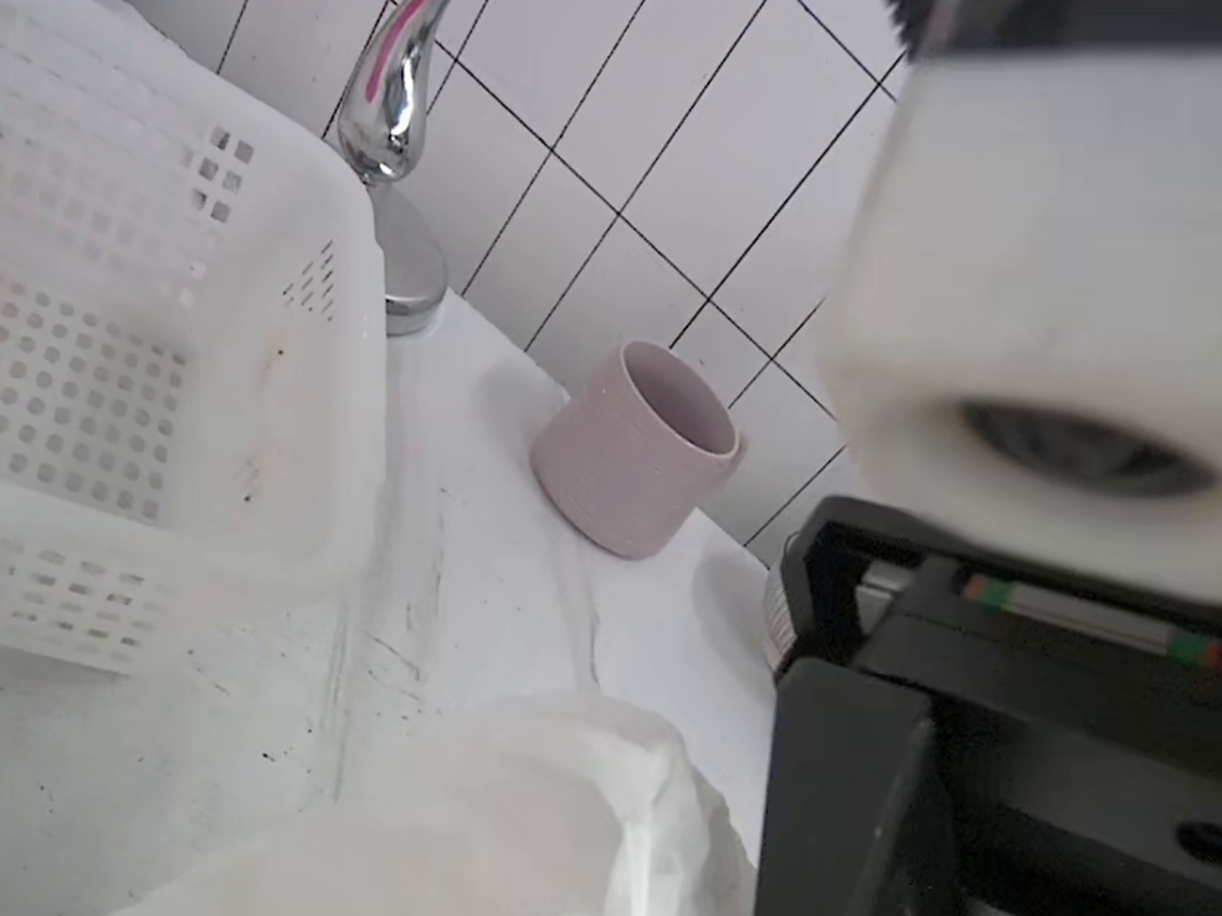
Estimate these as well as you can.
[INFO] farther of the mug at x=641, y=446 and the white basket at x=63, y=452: mug
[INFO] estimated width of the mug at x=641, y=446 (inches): 4.7
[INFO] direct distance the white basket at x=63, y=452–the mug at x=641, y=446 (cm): 28.7
